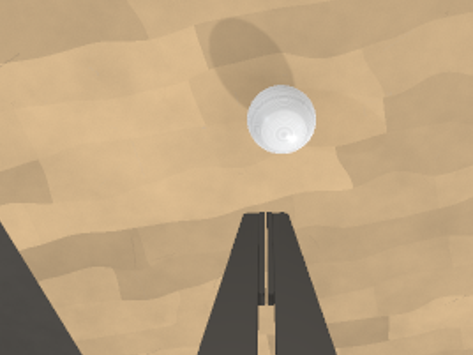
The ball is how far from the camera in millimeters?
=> 223 millimeters
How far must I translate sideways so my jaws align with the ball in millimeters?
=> 9 millimeters right
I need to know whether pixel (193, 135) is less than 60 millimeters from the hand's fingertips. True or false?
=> false
